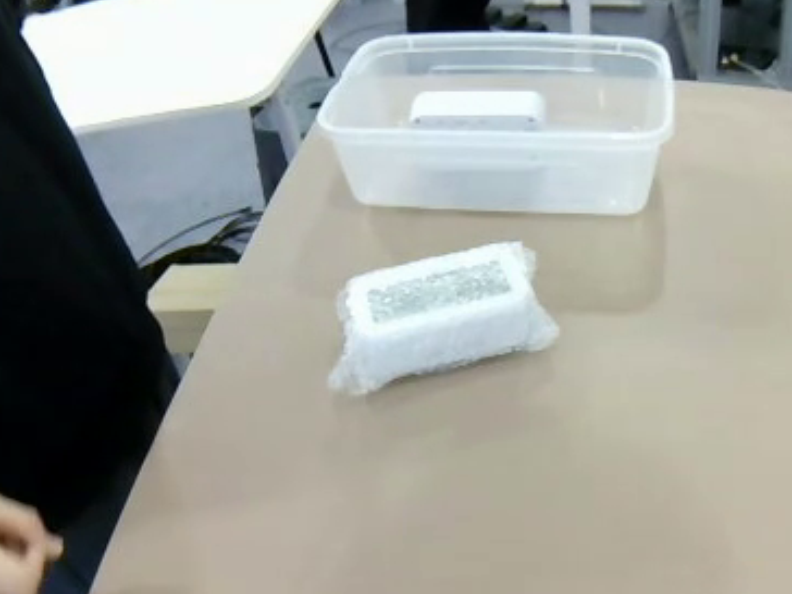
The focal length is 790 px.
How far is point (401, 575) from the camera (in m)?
0.516
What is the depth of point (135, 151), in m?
2.657
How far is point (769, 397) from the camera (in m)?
0.582
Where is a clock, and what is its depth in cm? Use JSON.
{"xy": [475, 107], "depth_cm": 74.1}
